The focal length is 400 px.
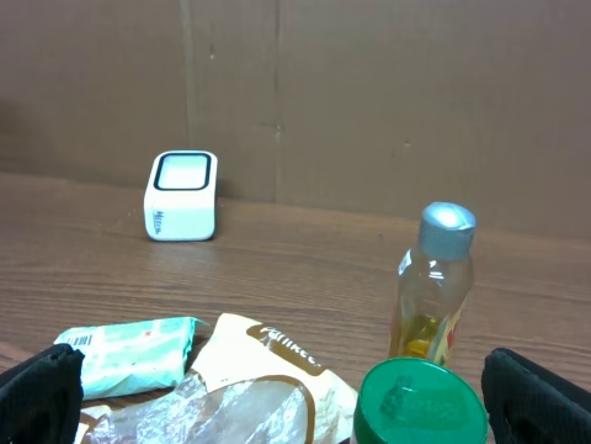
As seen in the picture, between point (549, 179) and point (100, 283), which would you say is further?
point (549, 179)

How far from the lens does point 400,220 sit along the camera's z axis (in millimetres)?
602

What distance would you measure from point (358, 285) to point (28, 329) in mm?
329

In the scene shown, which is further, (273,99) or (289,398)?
(273,99)

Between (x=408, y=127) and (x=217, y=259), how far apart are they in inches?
12.36

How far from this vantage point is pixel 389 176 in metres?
0.587

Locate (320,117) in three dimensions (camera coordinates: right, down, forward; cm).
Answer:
(3.7, -15.0, 57.7)

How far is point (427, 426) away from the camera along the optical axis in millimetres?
197

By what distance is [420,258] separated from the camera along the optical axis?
0.792 feet

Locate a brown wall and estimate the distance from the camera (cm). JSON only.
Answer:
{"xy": [394, 99], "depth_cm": 54.2}

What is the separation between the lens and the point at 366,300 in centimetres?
42.4

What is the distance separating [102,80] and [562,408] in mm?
721

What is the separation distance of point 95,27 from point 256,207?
0.371m

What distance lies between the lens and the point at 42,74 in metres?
0.662

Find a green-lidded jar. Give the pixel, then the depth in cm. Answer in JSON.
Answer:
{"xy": [419, 401], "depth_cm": 20.9}

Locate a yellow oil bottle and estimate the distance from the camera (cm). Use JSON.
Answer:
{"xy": [436, 290], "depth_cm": 23.9}

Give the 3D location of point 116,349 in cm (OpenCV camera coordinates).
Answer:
(-14.3, 10.1, 31.6)

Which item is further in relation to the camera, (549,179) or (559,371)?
(549,179)

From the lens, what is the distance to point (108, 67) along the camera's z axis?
24.63 inches

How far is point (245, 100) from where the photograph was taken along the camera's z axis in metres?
0.594

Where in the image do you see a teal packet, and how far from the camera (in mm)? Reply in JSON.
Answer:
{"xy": [129, 354], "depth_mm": 309}

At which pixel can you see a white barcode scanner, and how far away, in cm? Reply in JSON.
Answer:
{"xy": [182, 195], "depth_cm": 50.9}
